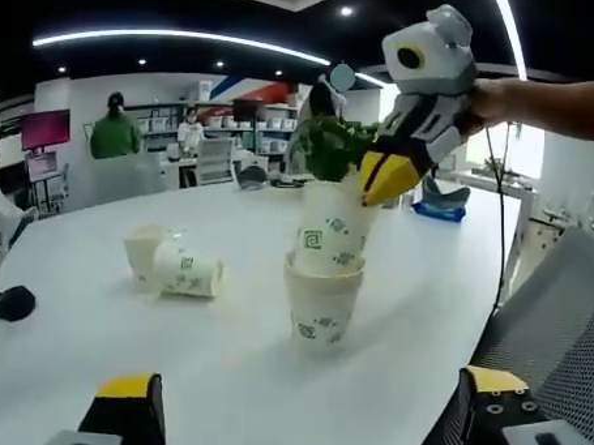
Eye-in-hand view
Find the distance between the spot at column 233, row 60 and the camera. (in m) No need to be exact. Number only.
5.02

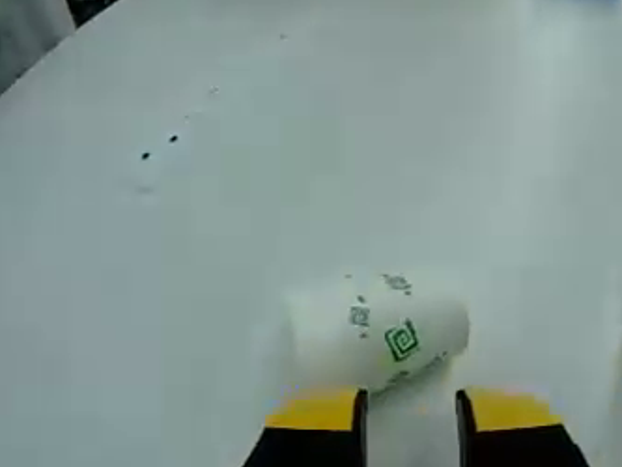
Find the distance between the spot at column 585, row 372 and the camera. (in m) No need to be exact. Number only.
0.19

